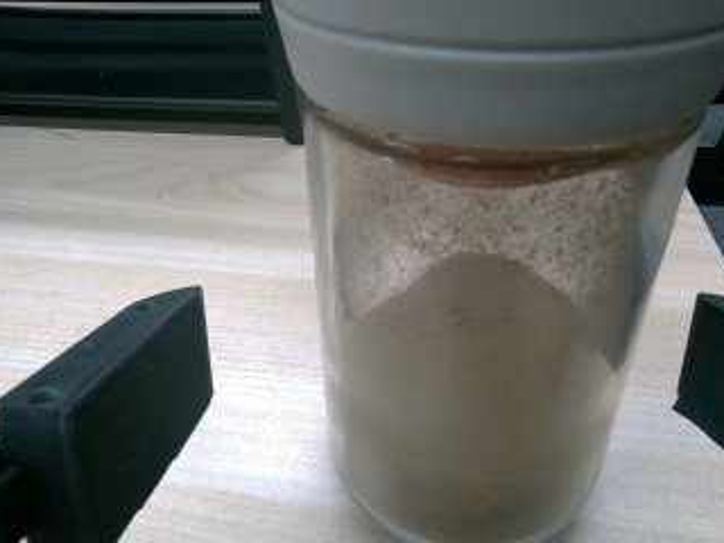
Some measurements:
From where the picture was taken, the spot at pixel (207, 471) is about 16 centimetres away.
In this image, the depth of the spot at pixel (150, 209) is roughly 27 centimetres.
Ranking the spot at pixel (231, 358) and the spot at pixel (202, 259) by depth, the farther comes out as the spot at pixel (202, 259).
